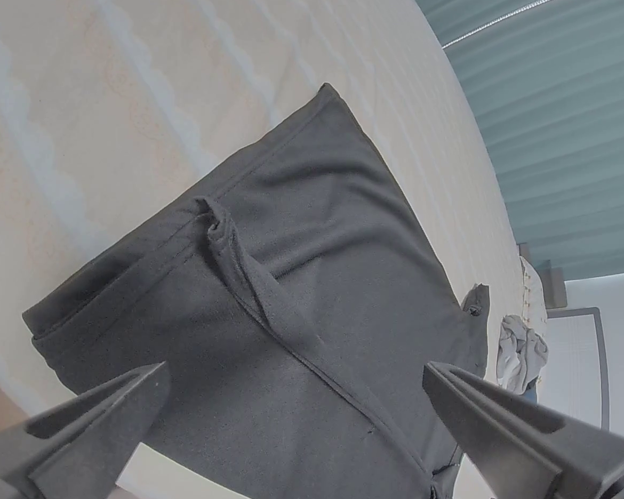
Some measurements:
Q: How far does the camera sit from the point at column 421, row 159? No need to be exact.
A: Approx. 409 millimetres.
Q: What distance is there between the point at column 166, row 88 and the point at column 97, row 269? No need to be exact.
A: Approx. 112 millimetres.
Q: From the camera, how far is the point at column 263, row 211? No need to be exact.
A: Approx. 174 millimetres.
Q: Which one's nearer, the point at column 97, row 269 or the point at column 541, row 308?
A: The point at column 97, row 269.
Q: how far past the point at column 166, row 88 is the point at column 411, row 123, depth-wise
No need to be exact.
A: Approx. 273 millimetres.
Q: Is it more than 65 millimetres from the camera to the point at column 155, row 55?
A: Yes.
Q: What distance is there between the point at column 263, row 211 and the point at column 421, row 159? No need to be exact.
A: Approx. 333 millimetres.
